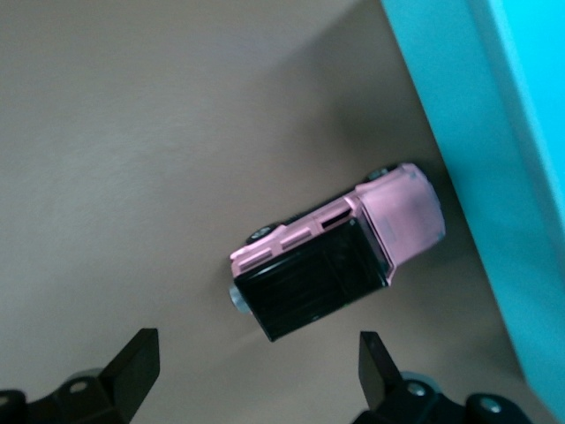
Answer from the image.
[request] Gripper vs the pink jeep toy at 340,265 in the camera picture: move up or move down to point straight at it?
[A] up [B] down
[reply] [A] up
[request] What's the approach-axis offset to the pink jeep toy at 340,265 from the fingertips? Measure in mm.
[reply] 11 millimeters
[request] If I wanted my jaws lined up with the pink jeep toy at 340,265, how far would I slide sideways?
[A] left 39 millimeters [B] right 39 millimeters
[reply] [B] right 39 millimeters
